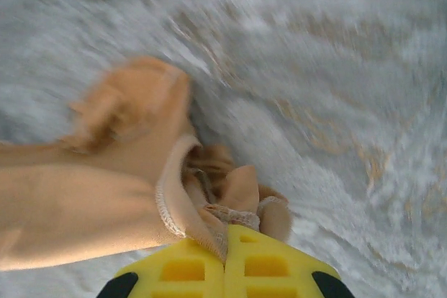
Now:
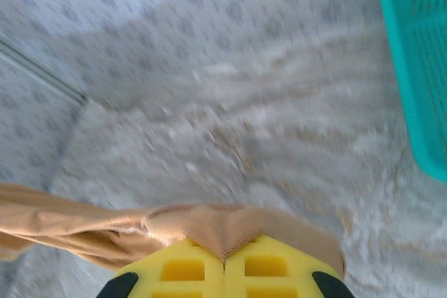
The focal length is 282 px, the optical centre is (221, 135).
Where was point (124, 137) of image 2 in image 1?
[49, 22]
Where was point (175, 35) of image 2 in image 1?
out of view
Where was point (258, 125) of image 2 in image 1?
[248, 8]
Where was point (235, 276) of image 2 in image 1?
on the gripper
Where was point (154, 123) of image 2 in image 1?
[91, 2]
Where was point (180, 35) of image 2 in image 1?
out of view
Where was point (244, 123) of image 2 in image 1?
[225, 4]
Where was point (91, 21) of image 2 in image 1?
out of view
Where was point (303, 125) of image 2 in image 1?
[321, 11]
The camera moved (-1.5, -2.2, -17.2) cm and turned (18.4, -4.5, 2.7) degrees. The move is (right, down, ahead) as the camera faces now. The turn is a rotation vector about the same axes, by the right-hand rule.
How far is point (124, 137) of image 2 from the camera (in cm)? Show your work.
Match in image 1: (49, 22)
Lens distortion: small
With the camera's turn undone = (49, 22) rotated by (-18.4, 4.5, -2.7) degrees = (85, 127)
Shift in x = 85 - 124 = -39 px
Pixels from centre = 85 - 221 = -136 px
Depth = (focal length * move right - pixels from centre * move ahead) / shift = (282 * (-1.5) - (-136) * (-17.2)) / (-39) = (-423 - 2339.2) / (-39) = -2762.2 / (-39) = 70.8 cm
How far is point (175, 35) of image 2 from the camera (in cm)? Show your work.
Match in image 1: out of view, so can't triangulate
Estimated depth ≈ 63.8 cm
